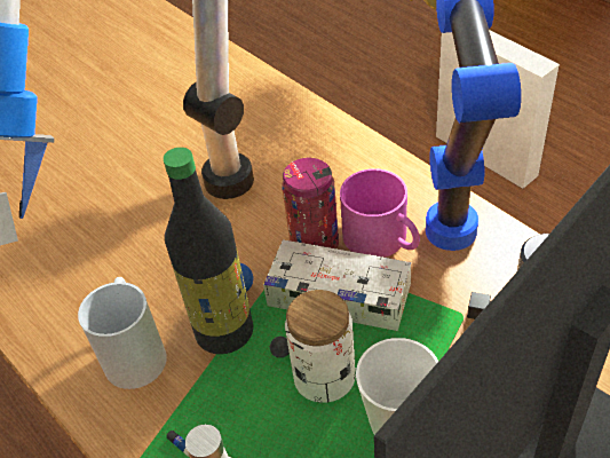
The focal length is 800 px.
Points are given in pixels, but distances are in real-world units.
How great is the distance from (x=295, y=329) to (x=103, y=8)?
3.218 ft

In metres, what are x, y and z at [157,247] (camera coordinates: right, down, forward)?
(-0.209, 0.027, 1.150)

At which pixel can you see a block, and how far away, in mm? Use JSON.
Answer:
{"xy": [477, 303], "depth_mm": 1004}

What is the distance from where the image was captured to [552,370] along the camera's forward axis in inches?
27.77

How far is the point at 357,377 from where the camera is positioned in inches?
33.50

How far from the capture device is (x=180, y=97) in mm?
1381

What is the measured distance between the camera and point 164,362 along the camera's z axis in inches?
39.70

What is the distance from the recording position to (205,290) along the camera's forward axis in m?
0.919

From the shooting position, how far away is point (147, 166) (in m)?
1.269

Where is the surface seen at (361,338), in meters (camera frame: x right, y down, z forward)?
(0.071, 0.139, 1.012)

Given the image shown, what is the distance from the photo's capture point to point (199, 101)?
109.7 centimetres

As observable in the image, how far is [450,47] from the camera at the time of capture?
229.5 cm

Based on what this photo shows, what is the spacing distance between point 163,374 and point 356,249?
30.7 cm

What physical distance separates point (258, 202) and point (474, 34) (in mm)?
442
